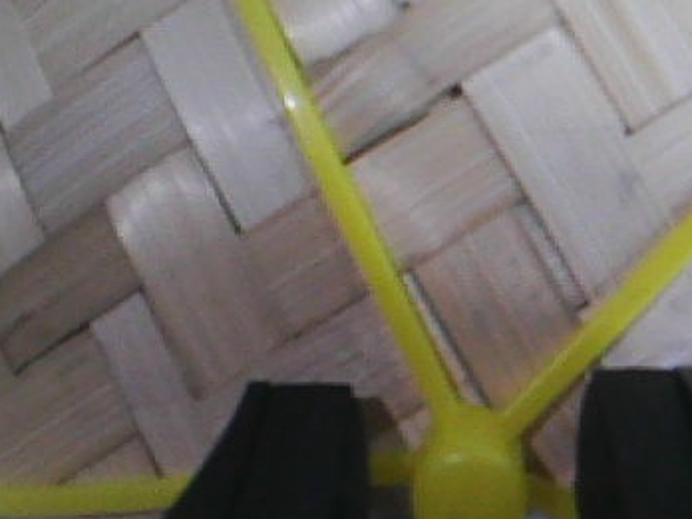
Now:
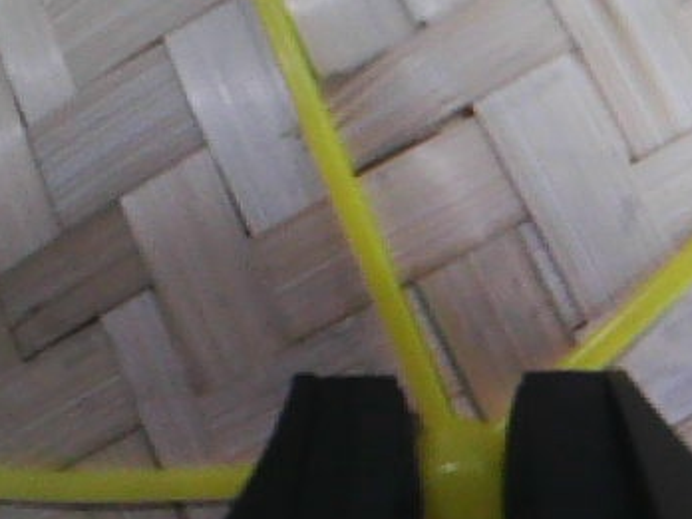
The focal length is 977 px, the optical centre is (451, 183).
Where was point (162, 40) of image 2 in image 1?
moved
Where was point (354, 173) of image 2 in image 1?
moved
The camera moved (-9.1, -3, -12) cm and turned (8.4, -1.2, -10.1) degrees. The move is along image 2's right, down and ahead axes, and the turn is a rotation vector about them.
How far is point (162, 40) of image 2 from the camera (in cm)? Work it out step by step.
Same point in image 1: it moved, so can't triangulate
Depth by eye ≈ 13.7 cm
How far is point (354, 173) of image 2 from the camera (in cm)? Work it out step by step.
Same point in image 1: it moved, so can't triangulate
Depth by eye ≈ 13.0 cm
